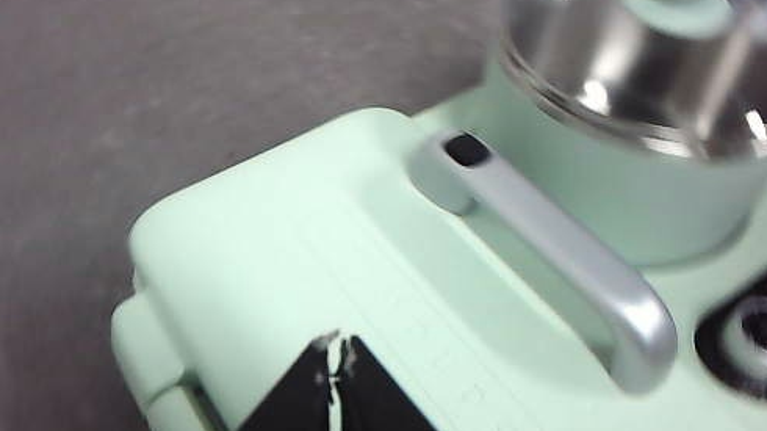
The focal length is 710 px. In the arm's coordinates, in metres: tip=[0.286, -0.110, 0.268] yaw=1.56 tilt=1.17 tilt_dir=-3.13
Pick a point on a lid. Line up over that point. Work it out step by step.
Lid: pixel (645, 41)
Where the gripper would land: below the picture
Offset right in the picture ≈ 0.143 m
Offset up in the picture ≈ 0.229 m
Picture right, in the arm's axes = (cos(yaw), sin(yaw)) = (cos(1.56), sin(1.56)) = (0.011, 1.000)
Picture up, in the arm's axes = (-sin(yaw), cos(yaw)) = (-1.000, 0.011)
Move = offset right × picture right + offset up × picture up = 0.143 × (0.011, 1.000) + 0.229 × (-1.000, 0.011) = (-0.227, 0.146) m
New position = tip + move = (0.286, -0.110) + (-0.227, 0.146) = (0.059, 0.036) m
Length of the move = √((-0.227)² + 0.146²) = 0.270 m
Lined up to begin with (within 0.02 m)? 0.270 ≥ 0.02, so no
